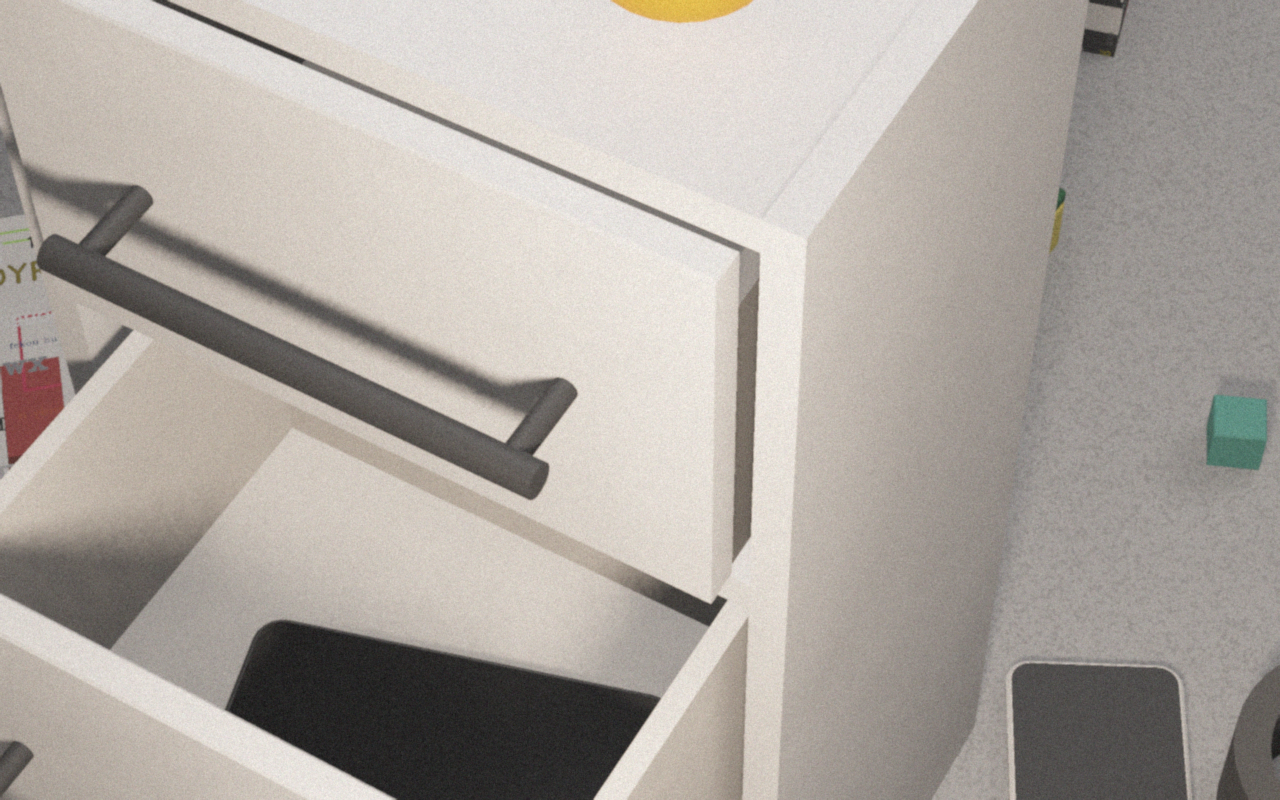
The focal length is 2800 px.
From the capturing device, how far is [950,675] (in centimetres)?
105.3

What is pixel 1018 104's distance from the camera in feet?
2.616

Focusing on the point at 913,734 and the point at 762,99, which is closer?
the point at 762,99

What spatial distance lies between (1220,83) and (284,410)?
1.846ft

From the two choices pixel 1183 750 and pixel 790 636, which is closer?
pixel 790 636

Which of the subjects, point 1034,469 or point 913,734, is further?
point 1034,469

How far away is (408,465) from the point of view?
1.001 m

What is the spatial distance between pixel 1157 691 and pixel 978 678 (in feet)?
0.281

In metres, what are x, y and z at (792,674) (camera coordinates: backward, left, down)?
(-0.831, -0.045, 0.081)

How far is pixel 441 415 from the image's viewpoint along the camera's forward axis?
73.9 cm

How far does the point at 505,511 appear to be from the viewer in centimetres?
98.8

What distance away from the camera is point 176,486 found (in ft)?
3.160

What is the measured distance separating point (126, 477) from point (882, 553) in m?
0.253

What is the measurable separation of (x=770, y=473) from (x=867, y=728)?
0.762 feet

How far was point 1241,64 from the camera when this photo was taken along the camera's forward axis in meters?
1.373

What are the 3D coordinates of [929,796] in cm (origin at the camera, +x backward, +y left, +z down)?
(-111.6, -11.5, 15.8)

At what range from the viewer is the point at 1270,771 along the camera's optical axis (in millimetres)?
1075
